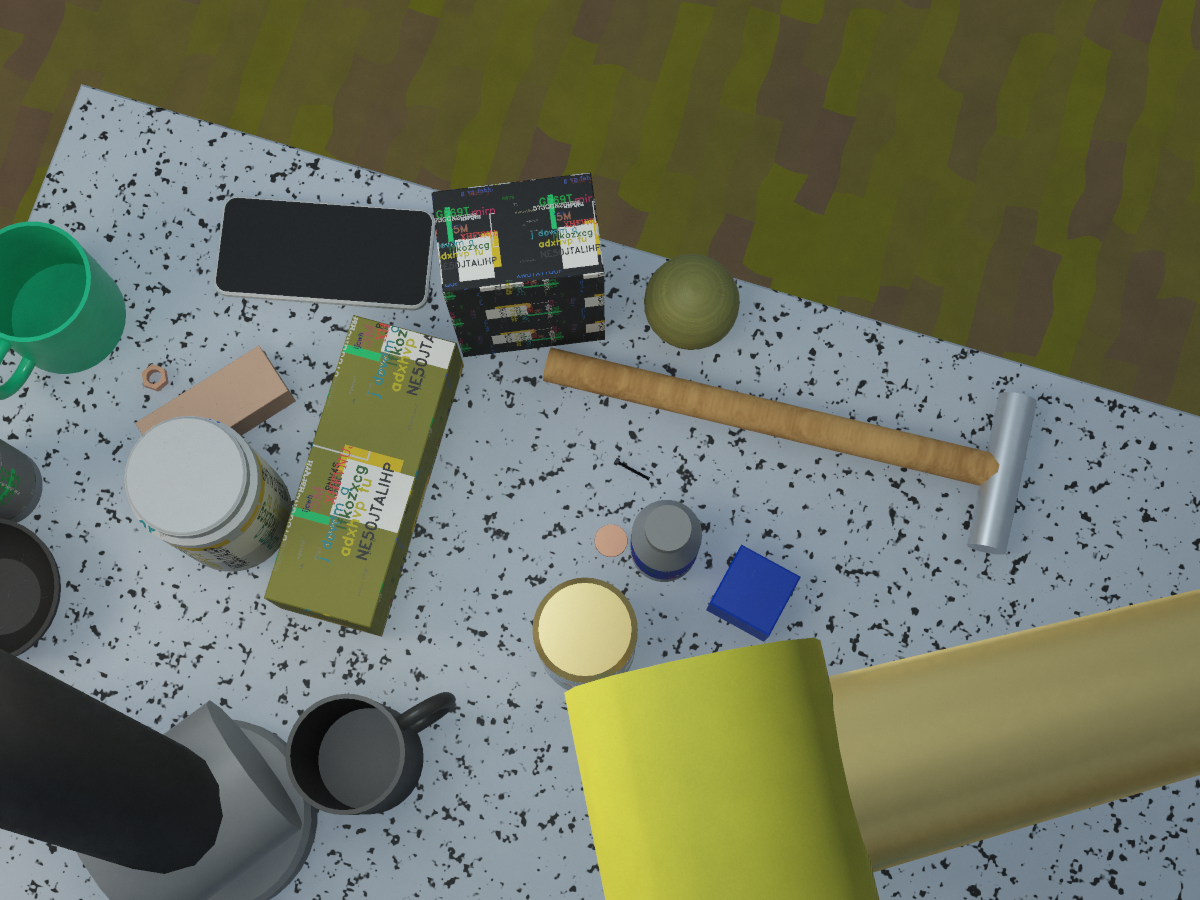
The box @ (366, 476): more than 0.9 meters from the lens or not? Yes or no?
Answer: Yes
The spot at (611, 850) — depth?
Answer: 0.61 meters
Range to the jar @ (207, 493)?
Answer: 1.11 meters
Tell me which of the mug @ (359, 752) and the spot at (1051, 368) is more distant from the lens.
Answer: The spot at (1051, 368)
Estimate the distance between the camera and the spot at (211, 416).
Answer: 1.24 meters
